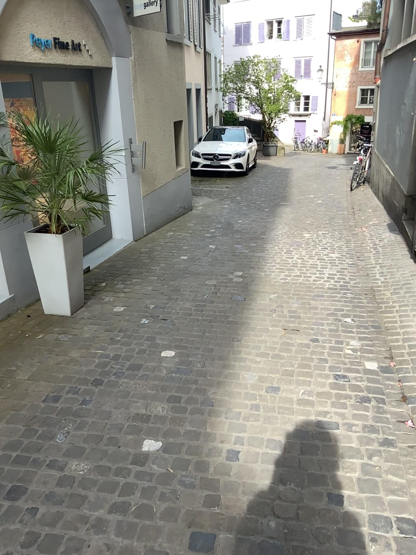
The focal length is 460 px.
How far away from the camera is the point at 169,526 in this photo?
1832 mm

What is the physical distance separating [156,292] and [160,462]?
2.19m

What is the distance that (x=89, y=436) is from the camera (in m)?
2.35

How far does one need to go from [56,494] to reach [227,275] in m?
2.95

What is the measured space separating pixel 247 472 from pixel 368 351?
1.47 m

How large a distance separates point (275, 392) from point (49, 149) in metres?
2.27

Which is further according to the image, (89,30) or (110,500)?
(89,30)

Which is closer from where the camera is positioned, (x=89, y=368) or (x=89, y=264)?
(x=89, y=368)

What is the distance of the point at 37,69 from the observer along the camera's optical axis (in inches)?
171

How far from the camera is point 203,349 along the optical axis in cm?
323

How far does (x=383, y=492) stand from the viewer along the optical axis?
200cm

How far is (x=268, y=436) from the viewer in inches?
92.4

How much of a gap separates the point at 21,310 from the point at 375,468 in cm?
292

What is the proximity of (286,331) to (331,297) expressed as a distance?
854mm

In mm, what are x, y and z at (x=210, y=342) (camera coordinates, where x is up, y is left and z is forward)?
(-510, -22, 3320)

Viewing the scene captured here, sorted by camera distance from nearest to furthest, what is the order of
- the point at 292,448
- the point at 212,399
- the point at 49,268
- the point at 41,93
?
the point at 292,448 → the point at 212,399 → the point at 49,268 → the point at 41,93

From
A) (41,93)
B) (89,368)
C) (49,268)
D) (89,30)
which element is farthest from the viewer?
(89,30)

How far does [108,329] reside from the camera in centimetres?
352

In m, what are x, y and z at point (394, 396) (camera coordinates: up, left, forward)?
(-0.72, -1.08, 2.66)

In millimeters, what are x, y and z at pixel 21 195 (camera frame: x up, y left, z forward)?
(554, 1347, 3361)

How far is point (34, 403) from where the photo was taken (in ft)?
8.61

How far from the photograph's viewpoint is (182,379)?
2857 mm

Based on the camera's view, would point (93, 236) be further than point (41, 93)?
Yes
